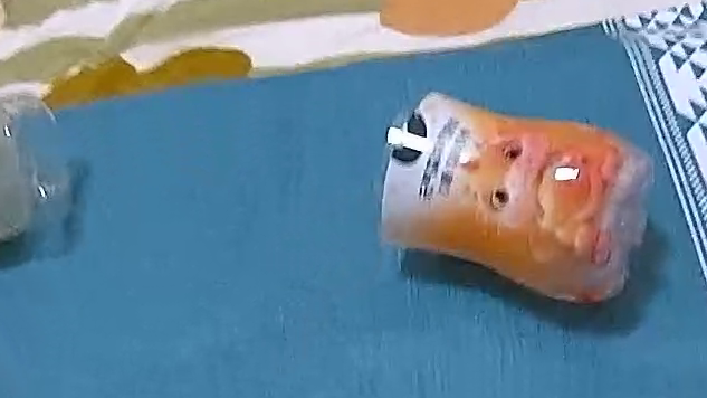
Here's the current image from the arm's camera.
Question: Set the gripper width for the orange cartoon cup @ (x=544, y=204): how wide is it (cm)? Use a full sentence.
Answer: To fit around the orange cartoon cup @ (x=544, y=204), the fingers should spread 5.2 cm.

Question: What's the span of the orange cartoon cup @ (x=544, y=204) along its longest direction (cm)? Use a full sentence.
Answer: The estimated length of the orange cartoon cup @ (x=544, y=204) is 8.9 cm.

